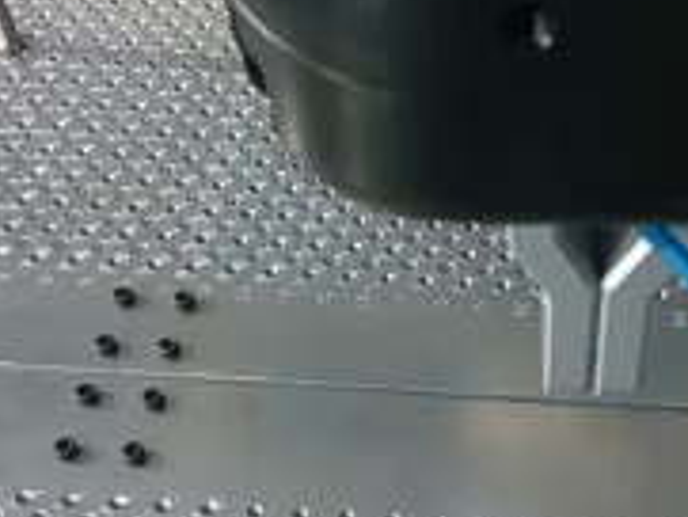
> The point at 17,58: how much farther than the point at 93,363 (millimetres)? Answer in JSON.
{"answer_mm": 166}
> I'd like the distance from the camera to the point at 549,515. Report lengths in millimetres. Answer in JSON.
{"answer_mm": 490}
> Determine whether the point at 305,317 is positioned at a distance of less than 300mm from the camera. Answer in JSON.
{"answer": false}
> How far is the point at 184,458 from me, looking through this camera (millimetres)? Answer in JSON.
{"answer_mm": 529}
